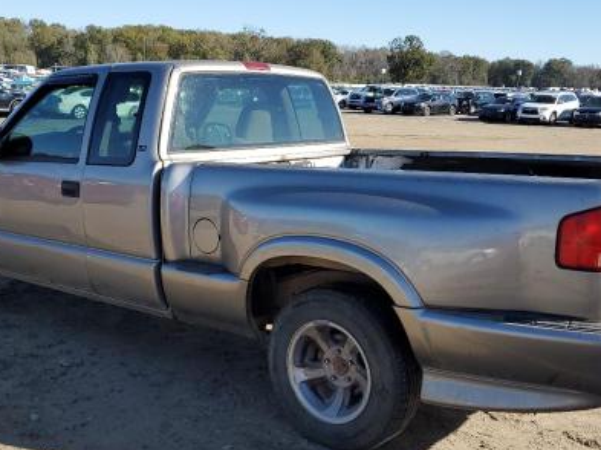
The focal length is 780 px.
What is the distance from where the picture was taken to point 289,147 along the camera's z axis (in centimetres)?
525

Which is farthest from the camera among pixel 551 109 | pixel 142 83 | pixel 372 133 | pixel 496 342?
pixel 551 109

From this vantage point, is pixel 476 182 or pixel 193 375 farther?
pixel 193 375

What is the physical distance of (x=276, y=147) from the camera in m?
5.15

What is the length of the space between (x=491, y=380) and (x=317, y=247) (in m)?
0.99

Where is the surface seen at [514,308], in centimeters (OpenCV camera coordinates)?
(88, 34, 320)

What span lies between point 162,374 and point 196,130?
1.51 meters

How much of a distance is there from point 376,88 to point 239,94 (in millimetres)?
49369

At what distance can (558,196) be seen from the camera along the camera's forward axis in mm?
3077

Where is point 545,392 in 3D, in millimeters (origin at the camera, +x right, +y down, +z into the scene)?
(1003, 686, 3187)

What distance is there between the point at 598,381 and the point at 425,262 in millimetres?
833

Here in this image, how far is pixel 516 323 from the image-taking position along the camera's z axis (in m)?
3.15

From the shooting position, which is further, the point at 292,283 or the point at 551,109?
the point at 551,109

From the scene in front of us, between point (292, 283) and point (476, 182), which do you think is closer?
point (476, 182)

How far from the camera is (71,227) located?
4.94 metres

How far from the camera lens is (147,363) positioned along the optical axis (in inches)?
197

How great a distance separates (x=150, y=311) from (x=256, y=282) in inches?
32.1

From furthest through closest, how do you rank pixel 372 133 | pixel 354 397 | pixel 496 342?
pixel 372 133, pixel 354 397, pixel 496 342

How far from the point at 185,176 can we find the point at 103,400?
136 cm

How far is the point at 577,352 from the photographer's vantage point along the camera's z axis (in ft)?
9.93

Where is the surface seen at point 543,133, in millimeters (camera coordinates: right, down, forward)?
(10538, -3944, 33833)

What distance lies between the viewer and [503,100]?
1863 inches

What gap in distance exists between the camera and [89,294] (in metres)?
4.99
